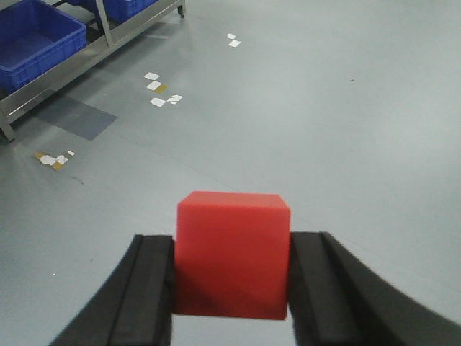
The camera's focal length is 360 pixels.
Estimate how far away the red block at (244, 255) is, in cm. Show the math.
Physical size ≈ 4.1 cm
Endpoints: (175, 252), (288, 257)
Size in the image = √((288 − 175)² + (257 − 252)²) = 113 px
Distance from the camera = focal length × physical size ÷ size in the image = 360 × 4.1 ÷ 113 = 13.1 cm
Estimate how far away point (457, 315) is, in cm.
101.5
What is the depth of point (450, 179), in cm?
135.1
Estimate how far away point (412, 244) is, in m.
1.17
